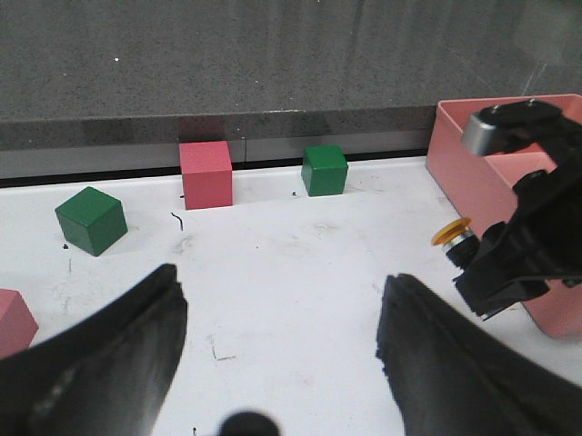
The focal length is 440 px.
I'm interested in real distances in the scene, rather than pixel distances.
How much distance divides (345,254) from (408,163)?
21.8 cm

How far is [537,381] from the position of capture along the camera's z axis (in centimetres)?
6.9

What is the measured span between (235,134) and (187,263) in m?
0.183

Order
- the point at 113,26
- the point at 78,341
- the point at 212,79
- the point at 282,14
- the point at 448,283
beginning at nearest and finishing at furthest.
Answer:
the point at 78,341
the point at 448,283
the point at 212,79
the point at 113,26
the point at 282,14

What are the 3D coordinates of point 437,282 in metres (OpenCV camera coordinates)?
(0.166, 0.096, 0.507)

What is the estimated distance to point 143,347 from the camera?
0.088 meters

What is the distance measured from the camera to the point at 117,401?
8.0cm

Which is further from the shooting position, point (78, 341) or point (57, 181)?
point (57, 181)

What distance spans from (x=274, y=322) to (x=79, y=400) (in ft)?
1.299

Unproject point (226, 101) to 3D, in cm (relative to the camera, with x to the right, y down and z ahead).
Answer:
(-8.4, -12.5, 57.7)

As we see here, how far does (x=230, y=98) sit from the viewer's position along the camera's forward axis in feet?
1.915

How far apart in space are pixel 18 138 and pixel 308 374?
421 mm

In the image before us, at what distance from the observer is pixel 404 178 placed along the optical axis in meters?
0.641

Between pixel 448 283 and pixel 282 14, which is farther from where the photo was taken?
pixel 282 14

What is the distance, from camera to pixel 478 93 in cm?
65.2

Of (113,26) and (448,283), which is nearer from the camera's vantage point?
(448,283)

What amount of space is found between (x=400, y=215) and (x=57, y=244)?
41.2 cm

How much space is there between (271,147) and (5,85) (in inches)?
13.40

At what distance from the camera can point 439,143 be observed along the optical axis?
612 millimetres

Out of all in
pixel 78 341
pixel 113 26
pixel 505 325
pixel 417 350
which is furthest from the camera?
pixel 113 26

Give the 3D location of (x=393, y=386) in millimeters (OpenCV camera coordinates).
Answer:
(25, 46, 109)

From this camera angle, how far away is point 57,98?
0.548m

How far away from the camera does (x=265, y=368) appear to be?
41.5 cm
